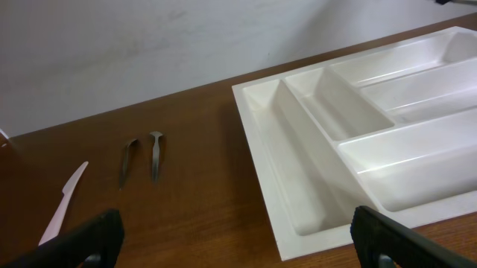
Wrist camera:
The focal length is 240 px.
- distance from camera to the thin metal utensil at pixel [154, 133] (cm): 47.5
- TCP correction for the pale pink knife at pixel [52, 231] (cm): left by 25.8, down by 19.3
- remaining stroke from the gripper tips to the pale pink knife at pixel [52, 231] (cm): 16.6
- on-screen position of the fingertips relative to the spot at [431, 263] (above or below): above
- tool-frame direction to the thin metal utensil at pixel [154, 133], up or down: down
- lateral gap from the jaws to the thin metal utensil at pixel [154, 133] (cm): left by 16.7
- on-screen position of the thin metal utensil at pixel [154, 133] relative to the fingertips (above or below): above
